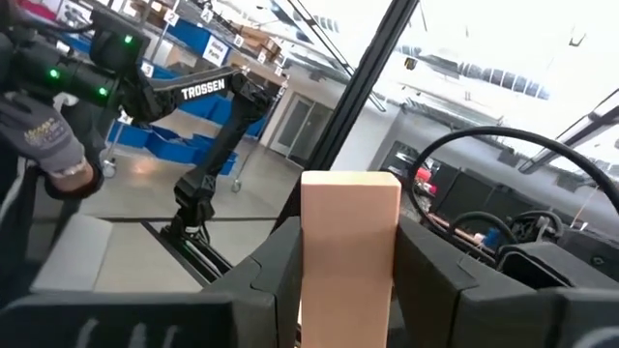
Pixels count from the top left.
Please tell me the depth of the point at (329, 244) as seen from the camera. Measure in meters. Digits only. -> 0.11
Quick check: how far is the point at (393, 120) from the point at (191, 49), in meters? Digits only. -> 2.97
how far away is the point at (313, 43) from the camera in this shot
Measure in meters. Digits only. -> 4.56
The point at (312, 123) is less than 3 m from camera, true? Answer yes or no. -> No.
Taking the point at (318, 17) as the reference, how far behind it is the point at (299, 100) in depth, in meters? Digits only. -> 0.64
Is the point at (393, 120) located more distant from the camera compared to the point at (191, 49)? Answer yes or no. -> Yes.
